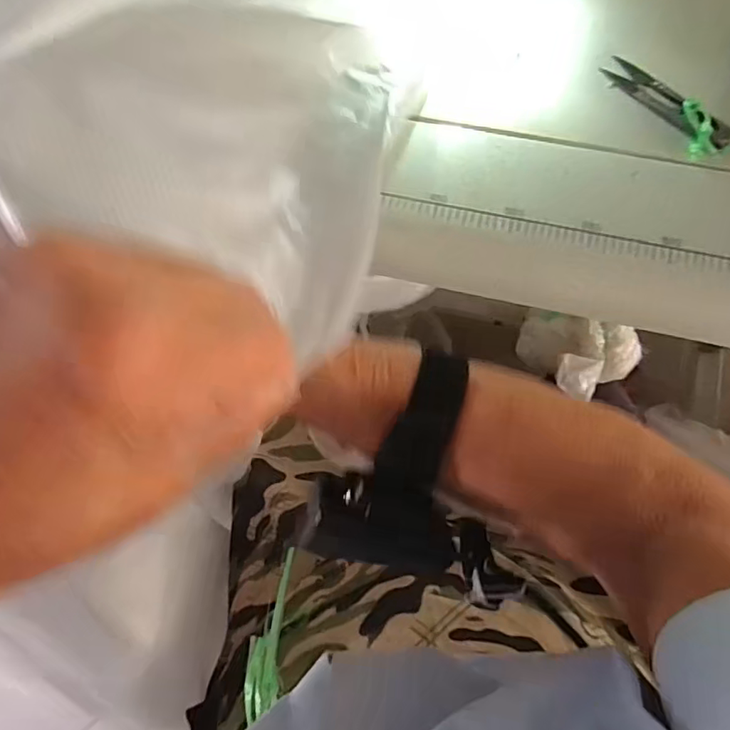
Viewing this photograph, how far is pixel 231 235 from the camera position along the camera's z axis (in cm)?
21.3

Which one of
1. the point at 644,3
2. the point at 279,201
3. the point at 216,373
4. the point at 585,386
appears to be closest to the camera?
the point at 216,373

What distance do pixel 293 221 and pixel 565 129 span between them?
0.249 metres

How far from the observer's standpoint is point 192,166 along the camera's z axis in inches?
8.86

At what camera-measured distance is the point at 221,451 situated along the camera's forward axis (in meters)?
0.148

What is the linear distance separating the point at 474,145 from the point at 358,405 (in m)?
0.239

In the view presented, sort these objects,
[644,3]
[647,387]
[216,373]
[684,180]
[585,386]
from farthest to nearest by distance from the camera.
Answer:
[647,387] > [585,386] > [644,3] > [684,180] > [216,373]

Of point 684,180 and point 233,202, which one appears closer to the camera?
point 233,202

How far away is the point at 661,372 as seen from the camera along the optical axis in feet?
3.033

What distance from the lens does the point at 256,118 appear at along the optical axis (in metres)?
0.262

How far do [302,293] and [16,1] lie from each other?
188mm

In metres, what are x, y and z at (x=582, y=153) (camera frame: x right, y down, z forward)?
(0.147, -0.142, 0.378)

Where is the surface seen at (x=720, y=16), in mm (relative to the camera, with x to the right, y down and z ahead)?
(254, -248, 402)

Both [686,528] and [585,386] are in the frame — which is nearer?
[686,528]

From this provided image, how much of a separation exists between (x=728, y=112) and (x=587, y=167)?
107mm

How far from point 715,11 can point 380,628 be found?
48.4cm

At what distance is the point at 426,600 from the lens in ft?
1.101

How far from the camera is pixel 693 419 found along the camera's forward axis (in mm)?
858

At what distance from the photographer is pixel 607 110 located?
0.385m

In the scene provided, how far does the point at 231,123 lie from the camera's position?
0.252 metres

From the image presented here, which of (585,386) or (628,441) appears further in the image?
(585,386)

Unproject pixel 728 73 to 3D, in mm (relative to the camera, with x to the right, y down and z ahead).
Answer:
(253, -202, 391)

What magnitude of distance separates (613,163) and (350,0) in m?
0.201
